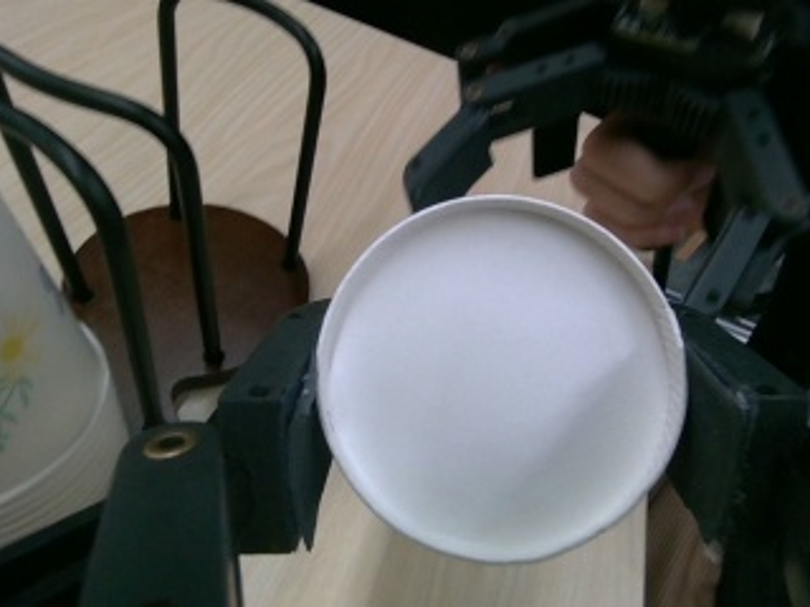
The width across the white paper cup at (x=499, y=357) works out to 5.3 centimeters.
From where the picture was taken, the white paper cup at (x=499, y=357) is about 8.3 centimeters away.
